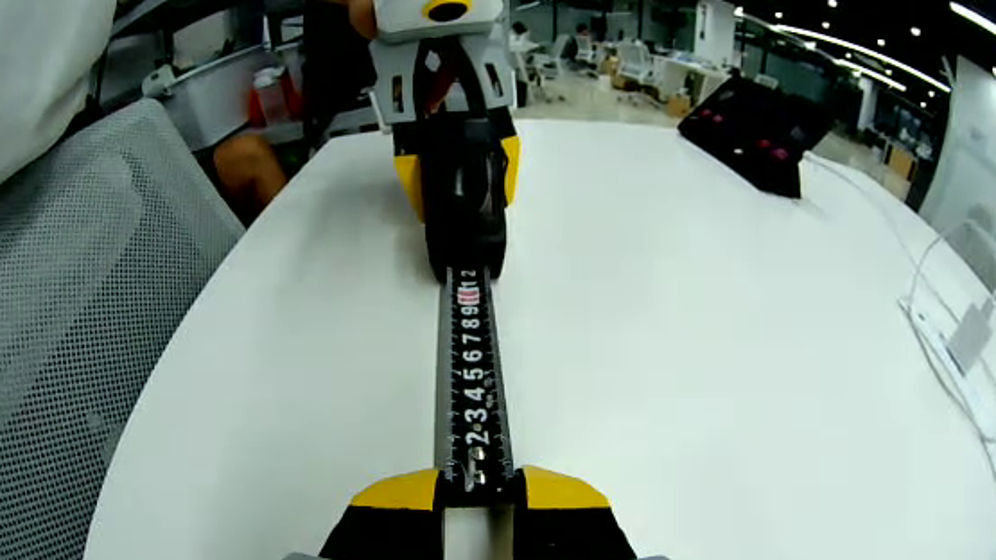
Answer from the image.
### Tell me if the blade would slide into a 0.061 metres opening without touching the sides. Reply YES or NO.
YES

